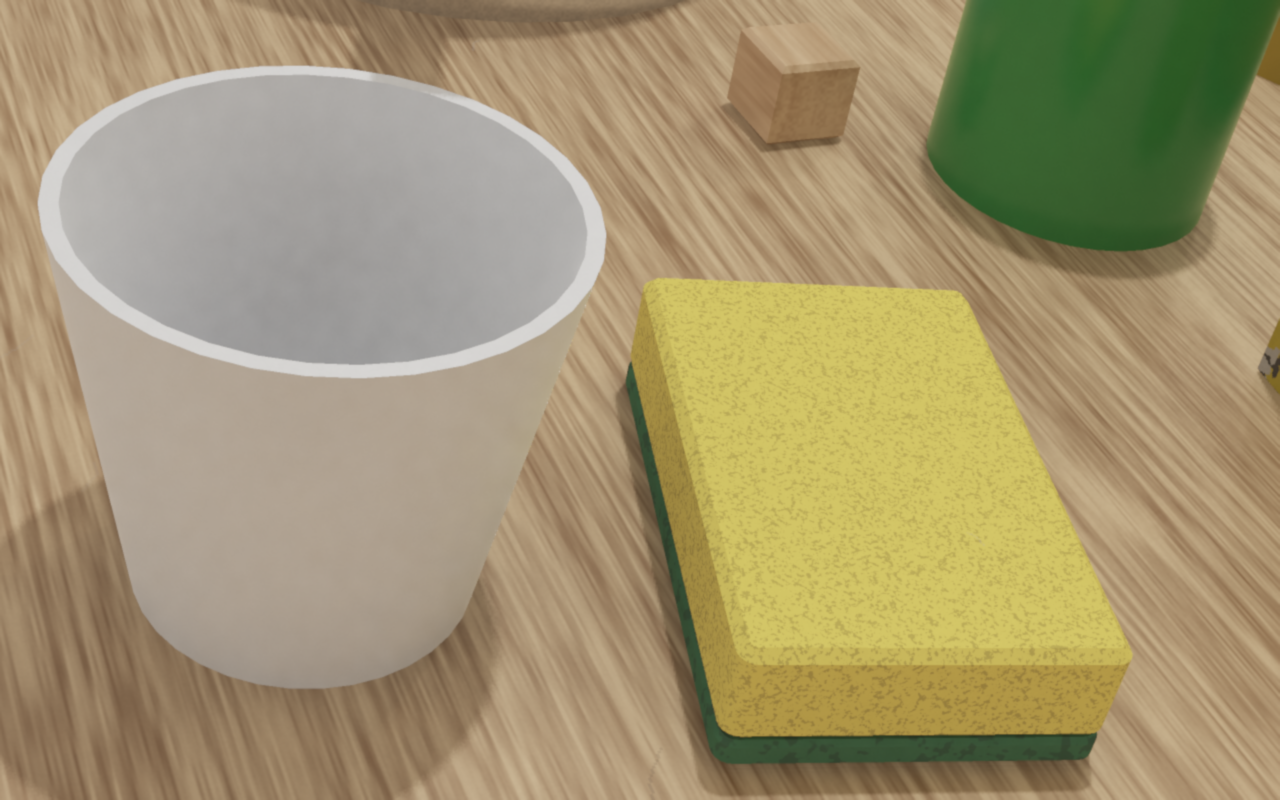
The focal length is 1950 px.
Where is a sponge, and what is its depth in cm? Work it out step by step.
Position in the image: (863, 531)
Endpoints: (667, 565), (1049, 477)
Size in pixels = sqrt((1049 - 667)**2 + (565 - 477)**2) = 392 px
True size ~ 7.3 cm
Depth = focal length * true size / size in pixels = 1950 * 7.3 / 392 = 36.3 cm
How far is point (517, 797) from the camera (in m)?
0.322
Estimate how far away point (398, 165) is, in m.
0.349
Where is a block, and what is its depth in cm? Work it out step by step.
Position in the image: (792, 82)
Endpoints: (729, 88), (857, 78)
Size in pixels = sqrt((857 - 729)**2 + (88 - 78)**2) = 128 px
True size ~ 3.4 cm
Depth = focal length * true size / size in pixels = 1950 * 3.4 / 128 = 51.8 cm
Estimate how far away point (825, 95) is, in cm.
50.0
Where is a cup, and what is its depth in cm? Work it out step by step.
Position in the image: (319, 264)
Endpoints: (282, 66), (430, 651)
Size in pixels = sqrt((430 - 282)**2 + (651 - 66)**2) = 603 px
True size ~ 10.5 cm
Depth = focal length * true size / size in pixels = 1950 * 10.5 / 603 = 34.0 cm
